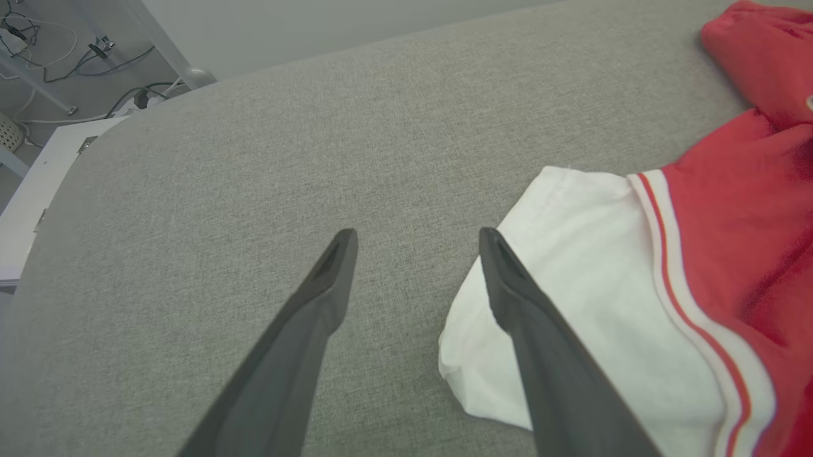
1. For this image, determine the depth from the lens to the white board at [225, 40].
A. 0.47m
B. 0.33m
A. 0.47m
